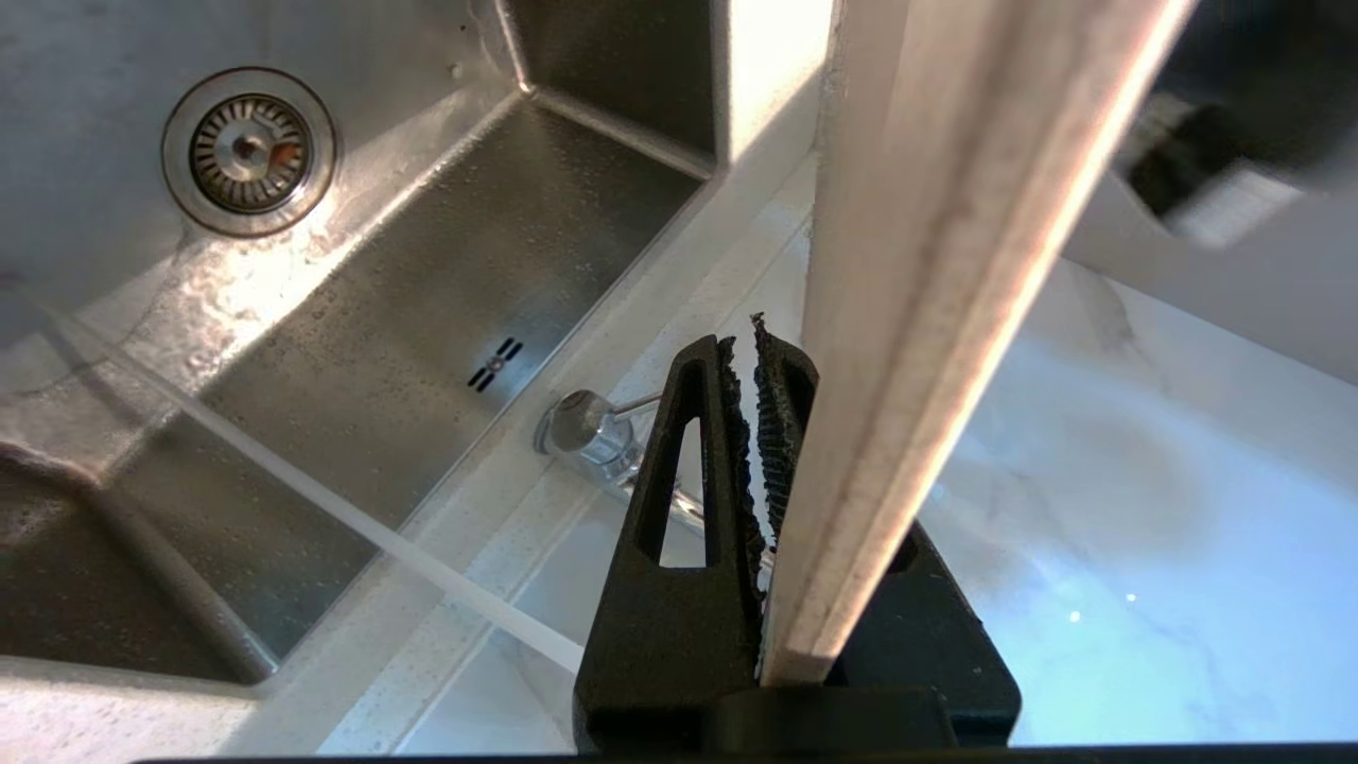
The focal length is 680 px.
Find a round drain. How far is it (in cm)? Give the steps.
Pixel: (247, 150)
Edge pixels: (162, 152), (334, 152)
Size in pixels = 334 - 162 = 172 px
Physical size ~ 11.2 cm
Distance = focal length * physical size / size in pixels = 680 * 11.2 / 172 = 44.3 cm
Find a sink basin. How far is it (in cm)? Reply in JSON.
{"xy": [355, 327], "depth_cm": 53.3}
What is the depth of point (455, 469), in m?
0.48
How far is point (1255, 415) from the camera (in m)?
0.58
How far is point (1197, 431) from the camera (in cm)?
57.3
